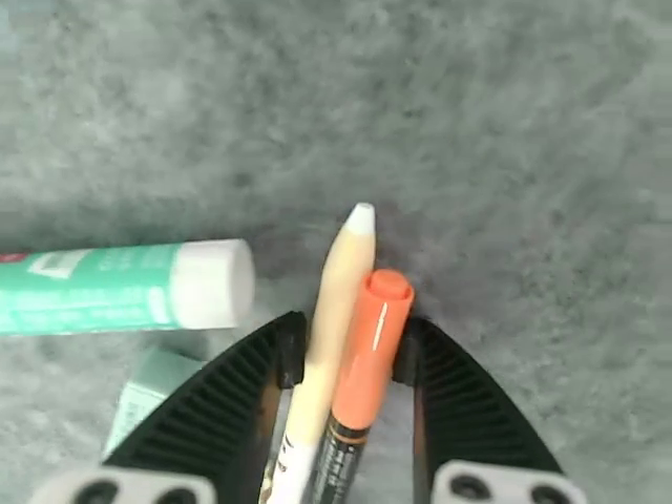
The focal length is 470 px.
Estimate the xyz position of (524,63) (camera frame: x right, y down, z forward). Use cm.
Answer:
(3.9, -4.2, 10.5)

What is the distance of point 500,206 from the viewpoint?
119 millimetres

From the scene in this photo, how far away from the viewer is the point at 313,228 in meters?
0.124

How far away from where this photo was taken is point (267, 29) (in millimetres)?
104

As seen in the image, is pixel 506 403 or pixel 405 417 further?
pixel 405 417

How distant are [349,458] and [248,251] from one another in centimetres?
6.5

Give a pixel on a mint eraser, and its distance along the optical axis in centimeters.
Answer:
(148, 394), 13.2 centimeters

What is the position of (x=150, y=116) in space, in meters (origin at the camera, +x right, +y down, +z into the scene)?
(-0.046, -0.032, 0.113)

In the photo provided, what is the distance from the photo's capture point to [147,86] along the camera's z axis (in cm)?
11.0

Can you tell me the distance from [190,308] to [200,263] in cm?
1.1

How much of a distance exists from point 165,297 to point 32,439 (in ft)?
0.302

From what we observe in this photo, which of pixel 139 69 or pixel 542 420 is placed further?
pixel 542 420

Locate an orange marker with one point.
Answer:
(363, 357)

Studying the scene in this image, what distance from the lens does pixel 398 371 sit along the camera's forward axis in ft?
0.421

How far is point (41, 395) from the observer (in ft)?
0.493

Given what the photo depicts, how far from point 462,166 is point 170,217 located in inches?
2.97

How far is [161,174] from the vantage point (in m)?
0.119

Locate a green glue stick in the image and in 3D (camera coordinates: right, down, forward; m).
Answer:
[126, 285], at (-0.053, 0.008, 0.115)

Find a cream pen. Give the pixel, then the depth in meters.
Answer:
(331, 305), 0.127 meters

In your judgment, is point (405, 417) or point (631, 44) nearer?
point (631, 44)

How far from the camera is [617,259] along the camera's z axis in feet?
0.403
